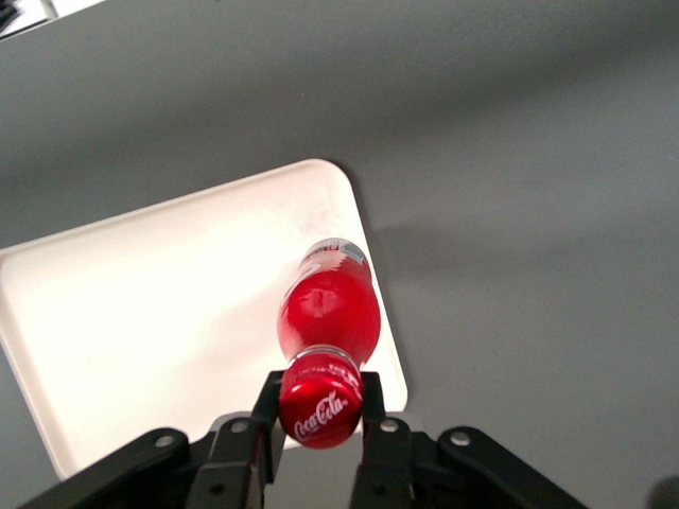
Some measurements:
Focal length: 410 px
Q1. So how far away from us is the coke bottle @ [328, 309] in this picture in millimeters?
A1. That's 183 mm.

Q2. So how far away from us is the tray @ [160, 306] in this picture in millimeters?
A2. That's 397 mm.

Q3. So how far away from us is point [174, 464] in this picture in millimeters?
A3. That's 101 mm.

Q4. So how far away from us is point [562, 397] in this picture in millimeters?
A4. That's 403 mm.

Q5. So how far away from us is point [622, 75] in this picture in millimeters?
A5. That's 352 mm.

